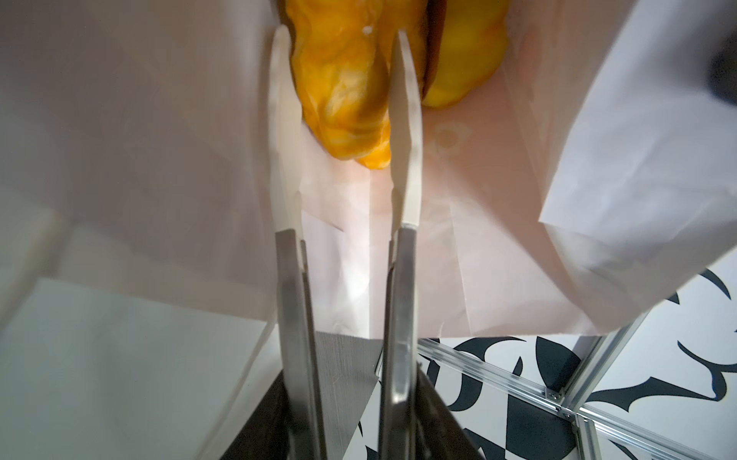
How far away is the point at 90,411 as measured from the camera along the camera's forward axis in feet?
0.381

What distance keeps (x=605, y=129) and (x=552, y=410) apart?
0.795m

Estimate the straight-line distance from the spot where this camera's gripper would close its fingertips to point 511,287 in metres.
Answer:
0.099

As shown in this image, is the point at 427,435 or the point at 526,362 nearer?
the point at 427,435

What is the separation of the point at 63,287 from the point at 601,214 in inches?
8.33

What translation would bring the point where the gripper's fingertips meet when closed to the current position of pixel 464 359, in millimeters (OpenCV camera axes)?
(314, 278, 618)

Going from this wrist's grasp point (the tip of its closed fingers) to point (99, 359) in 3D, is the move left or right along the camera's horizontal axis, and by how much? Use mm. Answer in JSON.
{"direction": "left", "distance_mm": 112}

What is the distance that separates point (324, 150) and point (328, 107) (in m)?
0.035

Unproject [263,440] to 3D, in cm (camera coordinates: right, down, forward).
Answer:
(-2.0, 4.4, 5.9)

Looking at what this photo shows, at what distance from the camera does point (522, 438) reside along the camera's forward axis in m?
0.579

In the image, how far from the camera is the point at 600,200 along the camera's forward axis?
9.9 cm

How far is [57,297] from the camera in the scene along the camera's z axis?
0.098 metres

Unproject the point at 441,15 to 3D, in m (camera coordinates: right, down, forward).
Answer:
(0.044, -0.100, 0.126)

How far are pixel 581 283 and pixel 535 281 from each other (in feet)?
0.059

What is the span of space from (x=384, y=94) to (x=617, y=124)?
0.087 meters

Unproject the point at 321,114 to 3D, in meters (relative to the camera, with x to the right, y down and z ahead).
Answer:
(-0.015, -0.055, 0.128)

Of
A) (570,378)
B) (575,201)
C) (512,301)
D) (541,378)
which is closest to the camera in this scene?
(575,201)

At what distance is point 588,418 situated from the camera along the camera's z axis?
1.924ft

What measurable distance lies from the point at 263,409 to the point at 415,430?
1.67 inches

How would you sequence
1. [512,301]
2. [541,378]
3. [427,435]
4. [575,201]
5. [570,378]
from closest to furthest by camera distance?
[427,435], [575,201], [512,301], [570,378], [541,378]

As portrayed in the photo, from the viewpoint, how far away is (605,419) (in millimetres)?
583

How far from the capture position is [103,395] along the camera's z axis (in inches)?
4.70

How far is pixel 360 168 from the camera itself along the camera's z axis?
0.190 m

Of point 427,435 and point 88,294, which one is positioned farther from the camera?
point 88,294

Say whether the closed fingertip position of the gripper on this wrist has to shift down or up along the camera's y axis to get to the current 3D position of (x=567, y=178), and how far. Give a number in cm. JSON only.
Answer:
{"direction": "up", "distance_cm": 7.0}

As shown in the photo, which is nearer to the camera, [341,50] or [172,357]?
[341,50]

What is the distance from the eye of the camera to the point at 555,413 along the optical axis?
614 mm
